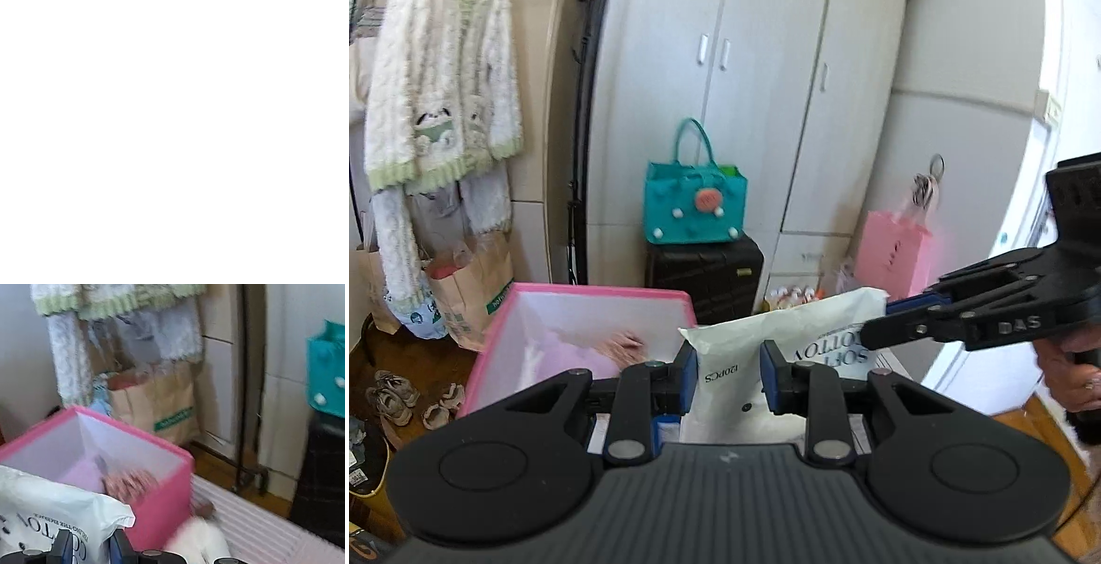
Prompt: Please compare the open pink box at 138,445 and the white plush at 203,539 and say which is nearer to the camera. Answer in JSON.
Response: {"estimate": "white plush"}

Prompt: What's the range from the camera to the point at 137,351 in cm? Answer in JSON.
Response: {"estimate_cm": 151.4}

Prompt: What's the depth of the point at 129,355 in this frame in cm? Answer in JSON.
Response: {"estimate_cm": 155.4}

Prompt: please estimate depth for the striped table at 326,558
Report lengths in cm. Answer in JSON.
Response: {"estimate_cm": 36.5}

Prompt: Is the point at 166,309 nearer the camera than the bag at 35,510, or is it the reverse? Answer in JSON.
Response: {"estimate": "bag at 35,510"}

